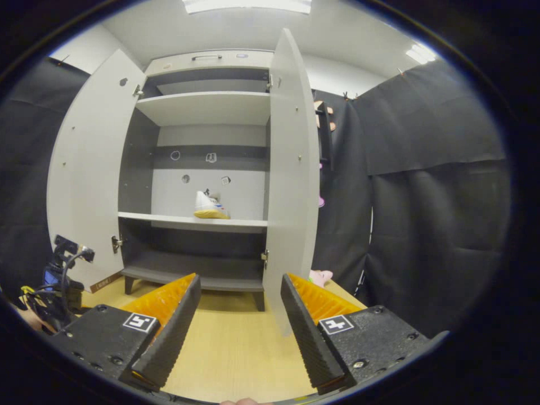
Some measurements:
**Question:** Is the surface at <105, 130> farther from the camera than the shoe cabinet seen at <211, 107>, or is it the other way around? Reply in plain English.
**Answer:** Between the surface at <105, 130> and the shoe cabinet seen at <211, 107>, the one lying at greater depth is the shoe cabinet seen at <211, 107>.

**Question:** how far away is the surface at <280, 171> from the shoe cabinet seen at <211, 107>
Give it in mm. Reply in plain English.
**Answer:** A straight line from the shoe cabinet seen at <211, 107> to the surface at <280, 171> would be 429 mm long.

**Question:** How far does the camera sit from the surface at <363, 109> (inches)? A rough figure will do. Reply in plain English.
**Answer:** From the viewpoint of this photo, the surface at <363, 109> is 40 in away.

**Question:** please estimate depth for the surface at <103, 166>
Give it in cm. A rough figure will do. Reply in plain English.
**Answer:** The z-distance from the camera to the surface at <103, 166> is 32 cm.

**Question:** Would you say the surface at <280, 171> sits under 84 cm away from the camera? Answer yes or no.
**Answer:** Yes.

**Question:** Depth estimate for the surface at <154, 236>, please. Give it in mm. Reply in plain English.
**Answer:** From the lens, the surface at <154, 236> is about 626 mm away.

